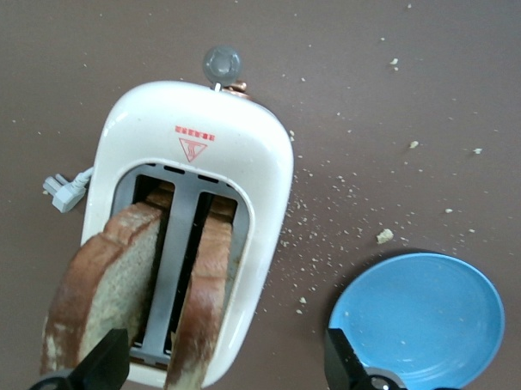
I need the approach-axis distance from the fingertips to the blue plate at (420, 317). 22.7 cm
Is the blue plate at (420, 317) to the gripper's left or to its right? right
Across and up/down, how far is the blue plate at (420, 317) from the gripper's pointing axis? right: 21.7 cm, down: 8.7 cm
